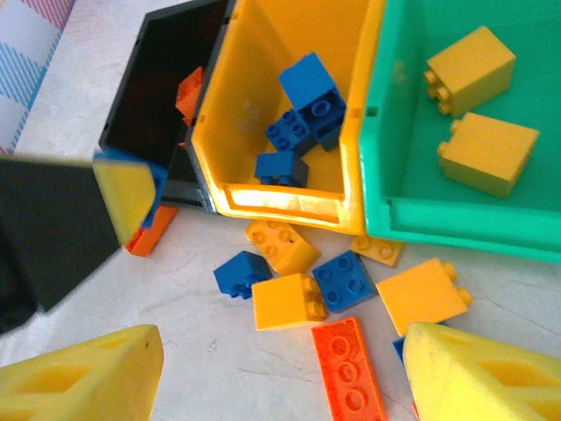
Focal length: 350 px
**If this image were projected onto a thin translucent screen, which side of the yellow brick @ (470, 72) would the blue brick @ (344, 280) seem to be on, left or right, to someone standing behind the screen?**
right

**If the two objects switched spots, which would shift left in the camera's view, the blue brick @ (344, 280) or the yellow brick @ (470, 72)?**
the yellow brick

